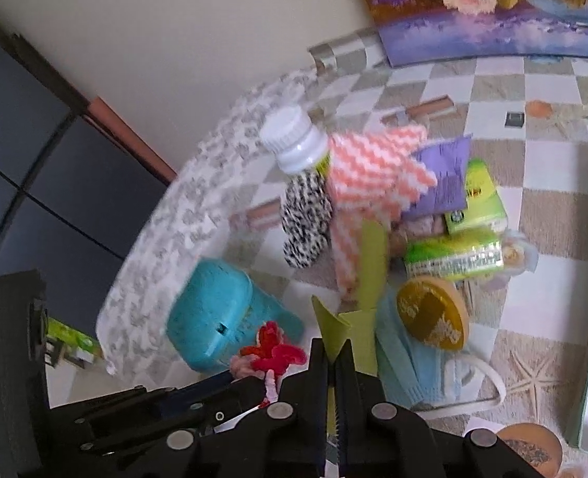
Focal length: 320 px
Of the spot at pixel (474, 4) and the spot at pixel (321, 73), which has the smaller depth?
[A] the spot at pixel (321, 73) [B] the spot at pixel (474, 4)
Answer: B
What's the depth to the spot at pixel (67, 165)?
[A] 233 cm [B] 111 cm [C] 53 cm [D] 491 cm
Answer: B
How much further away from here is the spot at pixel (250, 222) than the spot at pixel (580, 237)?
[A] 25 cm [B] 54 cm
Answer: A
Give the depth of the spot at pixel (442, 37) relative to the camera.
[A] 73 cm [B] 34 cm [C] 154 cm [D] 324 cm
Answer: B
